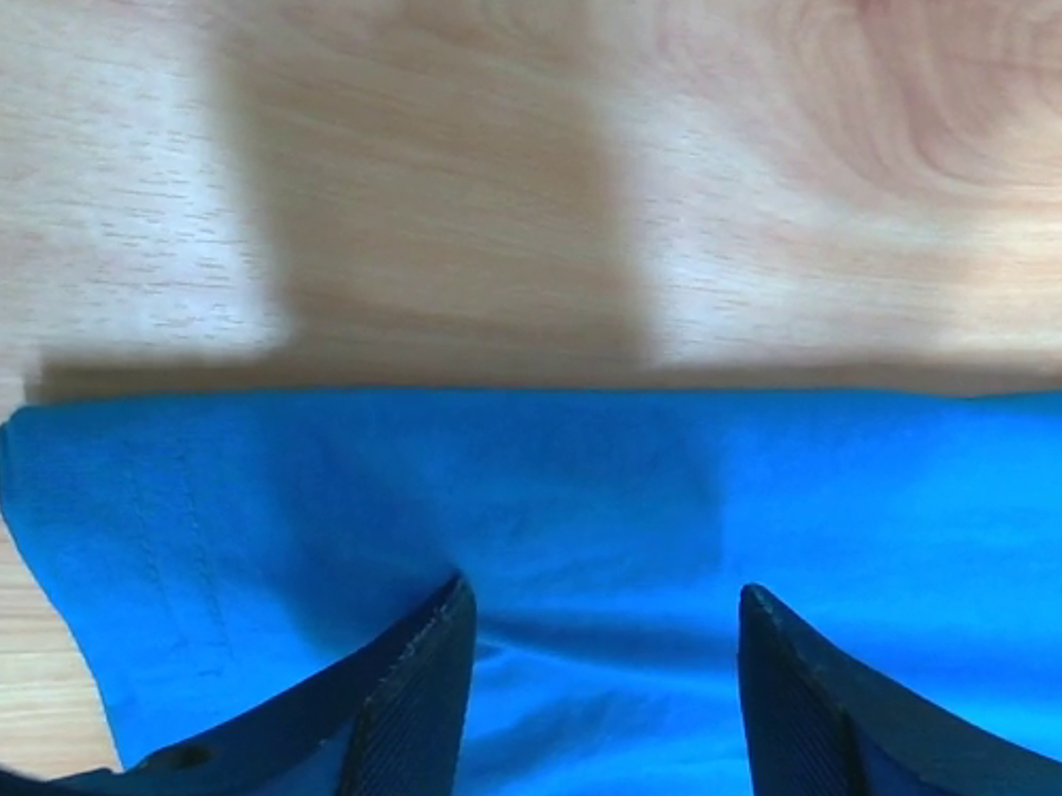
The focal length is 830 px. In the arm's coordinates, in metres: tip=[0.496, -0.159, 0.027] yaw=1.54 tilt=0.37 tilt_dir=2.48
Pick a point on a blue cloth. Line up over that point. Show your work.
Blue cloth: at (1052, 562)
Where the gripper would land: (598, 586)
Offset right in the picture ≈ 0.099 m
Offset up in the picture ≈ -0.011 m (measured in the arm's xy plane; from this camera angle, the point appears above the landing spot)
Picture right, in the arm's axes = (cos(yaw), sin(yaw)) = (cos(1.54), sin(1.54)) = (0.031, 1.000)
Picture up, in the arm's axes = (-sin(yaw), cos(yaw)) = (-1.000, 0.031)
Move = offset right · picture right + offset up · picture up = 0.099 · (0.031, 1.000) + (-0.011) · (-1.000, 0.031) = (0.014, 0.099) m
Goal = tip + move = (0.496, -0.159) + (0.014, 0.099) = (0.510, -0.060) m
Length of the move = √(0.014² + 0.099²) = 0.100 m
Already lined up (within 0.02 m)? 0.100 ≥ 0.02, so no
